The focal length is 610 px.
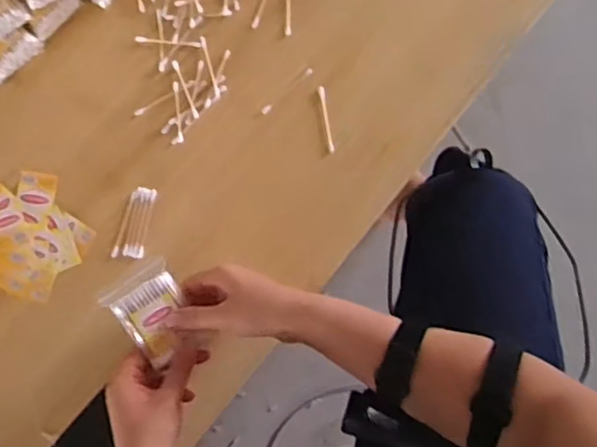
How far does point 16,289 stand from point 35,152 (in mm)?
147

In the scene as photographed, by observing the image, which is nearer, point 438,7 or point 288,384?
point 438,7

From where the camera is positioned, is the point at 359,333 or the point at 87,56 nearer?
the point at 359,333

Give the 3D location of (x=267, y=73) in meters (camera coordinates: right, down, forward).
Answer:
(-0.033, -0.163, 0.667)

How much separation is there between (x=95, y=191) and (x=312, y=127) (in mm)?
240

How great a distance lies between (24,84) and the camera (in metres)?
0.670

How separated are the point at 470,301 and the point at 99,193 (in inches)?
16.42

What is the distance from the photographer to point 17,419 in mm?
608

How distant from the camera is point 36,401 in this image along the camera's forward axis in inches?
24.12

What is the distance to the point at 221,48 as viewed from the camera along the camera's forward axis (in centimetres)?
66.8

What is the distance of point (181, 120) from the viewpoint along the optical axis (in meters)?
0.651

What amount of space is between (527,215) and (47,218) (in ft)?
1.673

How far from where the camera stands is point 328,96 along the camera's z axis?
66.4cm

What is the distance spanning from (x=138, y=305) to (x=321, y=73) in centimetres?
31.4

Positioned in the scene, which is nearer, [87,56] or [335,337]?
[335,337]

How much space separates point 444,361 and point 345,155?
27.1 cm

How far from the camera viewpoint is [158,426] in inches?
20.35

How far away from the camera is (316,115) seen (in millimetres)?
661

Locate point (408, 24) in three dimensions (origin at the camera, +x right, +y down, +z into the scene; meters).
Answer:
(0.123, -0.222, 0.684)

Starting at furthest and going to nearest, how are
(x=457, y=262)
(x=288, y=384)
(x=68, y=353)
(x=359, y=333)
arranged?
(x=288, y=384), (x=457, y=262), (x=68, y=353), (x=359, y=333)

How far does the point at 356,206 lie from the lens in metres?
0.643

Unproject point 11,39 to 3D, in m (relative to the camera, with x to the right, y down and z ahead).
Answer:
(-0.297, -0.191, 0.636)

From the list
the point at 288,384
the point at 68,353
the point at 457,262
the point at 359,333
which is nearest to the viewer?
the point at 359,333
